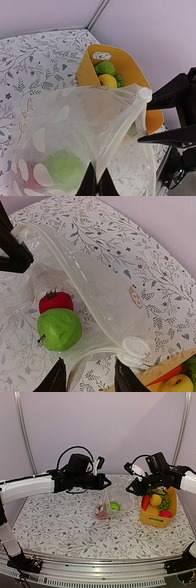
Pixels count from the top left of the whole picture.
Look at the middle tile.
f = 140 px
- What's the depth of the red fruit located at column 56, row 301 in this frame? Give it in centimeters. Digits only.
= 26.9
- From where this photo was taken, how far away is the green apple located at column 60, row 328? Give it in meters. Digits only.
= 0.215
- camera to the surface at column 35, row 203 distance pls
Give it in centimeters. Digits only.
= 53.3
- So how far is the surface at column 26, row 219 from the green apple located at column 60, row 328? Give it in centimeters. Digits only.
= 51.2
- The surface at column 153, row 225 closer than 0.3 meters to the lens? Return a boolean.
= False
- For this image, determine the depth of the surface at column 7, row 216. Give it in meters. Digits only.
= 0.080
